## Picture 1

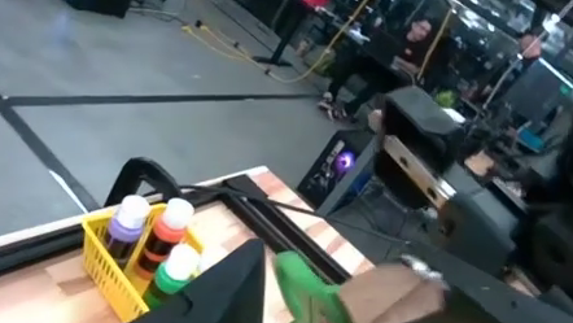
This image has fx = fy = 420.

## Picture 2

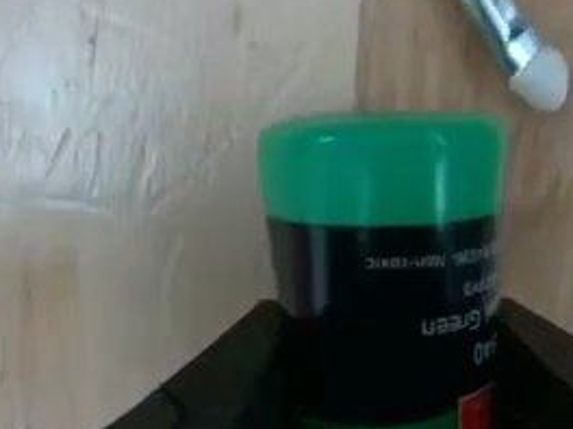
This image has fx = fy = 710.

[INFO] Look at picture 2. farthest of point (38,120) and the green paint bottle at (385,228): Point (38,120).
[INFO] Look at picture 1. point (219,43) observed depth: 15.0 feet.
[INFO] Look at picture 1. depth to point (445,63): 13.2 feet.
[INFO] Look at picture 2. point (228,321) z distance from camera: 0.4 feet.
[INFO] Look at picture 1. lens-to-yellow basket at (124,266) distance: 1.4 feet.
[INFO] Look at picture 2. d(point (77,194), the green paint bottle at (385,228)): 0.2 feet.
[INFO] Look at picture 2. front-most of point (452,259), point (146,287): Point (452,259).
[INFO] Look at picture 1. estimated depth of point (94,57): 9.2 feet.
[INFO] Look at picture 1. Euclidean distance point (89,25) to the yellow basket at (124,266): 10.5 feet.
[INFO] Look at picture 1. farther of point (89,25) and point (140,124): Point (89,25).
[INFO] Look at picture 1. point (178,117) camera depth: 9.0 feet.
